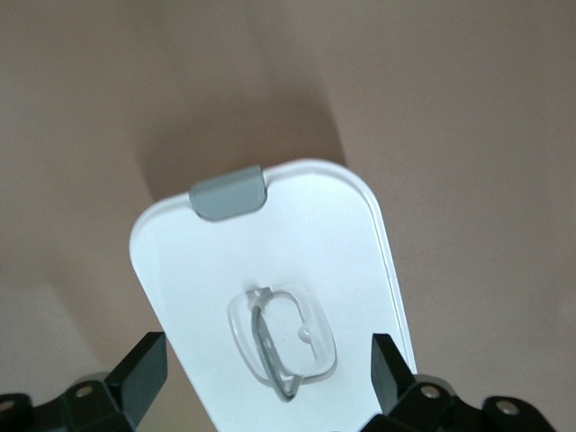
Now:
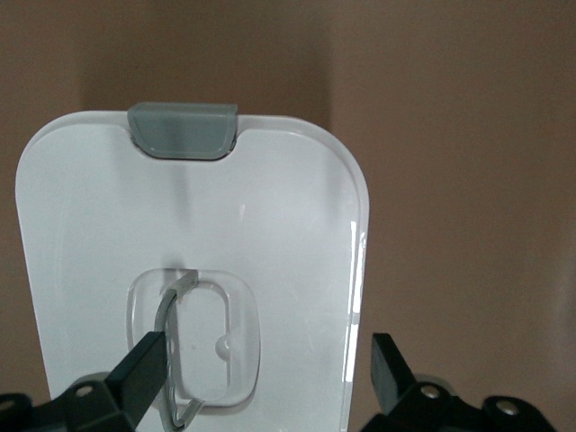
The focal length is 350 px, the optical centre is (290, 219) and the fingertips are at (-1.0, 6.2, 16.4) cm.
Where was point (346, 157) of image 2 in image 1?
[353, 180]
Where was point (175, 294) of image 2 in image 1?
[258, 309]
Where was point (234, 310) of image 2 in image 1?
[303, 306]
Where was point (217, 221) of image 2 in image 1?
[271, 251]
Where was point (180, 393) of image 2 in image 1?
[284, 373]
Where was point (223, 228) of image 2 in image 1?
[277, 253]
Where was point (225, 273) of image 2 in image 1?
[289, 283]
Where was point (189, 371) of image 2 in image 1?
[285, 357]
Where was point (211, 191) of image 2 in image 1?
[260, 232]
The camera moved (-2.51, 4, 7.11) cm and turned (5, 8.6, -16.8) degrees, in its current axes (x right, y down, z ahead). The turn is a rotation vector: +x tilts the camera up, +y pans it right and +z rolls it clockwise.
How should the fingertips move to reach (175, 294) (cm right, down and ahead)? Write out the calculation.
Same point in image 1: (258, 309)
Lens distortion: small
With the camera's turn undone = (258, 309) rotated by (-5, -8.6, 16.8) degrees = (172, 323)
Shift in y = 323 - 294 = 29 px
Pixels from centre = 323 - 219 = 104 px
Depth = (focal length × move down - pixels from centre × move ahead) / shift = (350 × 4 - 104 × 7.11) / 29 = (1400 - 739.44) / 29 = 660.56 / 29 = 22.8 cm
Right of the camera = (x - centre x) × depth / focal length = (175 - 290) × 22.8 / 350 = -7.5 cm
Down from the camera = (y - centre y) × depth / focal length = (294 - 219) × 22.8 / 350 = 4.9 cm
Offset = (right, down, depth) - fingertips = (-7.5, 4.9, 22.8) - (-1.0, 6.2, 16.4) = (-6.5, -1.3, 6.4) cm
Would the fingertips close on that exact spot? no
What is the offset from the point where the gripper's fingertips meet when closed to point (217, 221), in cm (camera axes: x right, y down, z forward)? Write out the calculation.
Same point in image 1: (271, 251)
Lens distortion: small
With the camera's turn undone = (271, 251) rotated by (-5, -8.6, 16.8) degrees = (204, 268)
Shift in y = 268 - 221 = 47 px
Pixels from centre = 268 - 219 = 49 px
Depth = (focal length × move down - pixels from centre × move ahead) / shift = (350 × 4 - 49 × 7.11) / 47 = (1400 - 348.39) / 47 = 1051.61 / 47 = 22.4 cm
Right of the camera = (x - centre x) × depth / focal length = (217 - 290) × 22.4 / 350 = -4.7 cm
Down from the camera = (y - centre y) × depth / focal length = (221 - 219) × 22.4 / 350 = 0.1 cm
Offset = (right, down, depth) - fingertips = (-4.7, 0.1, 22.4) - (-1.0, 6.2, 16.4) = (-3.7, -6.1, 6.0) cm
Would the fingertips close on that exact spot? no
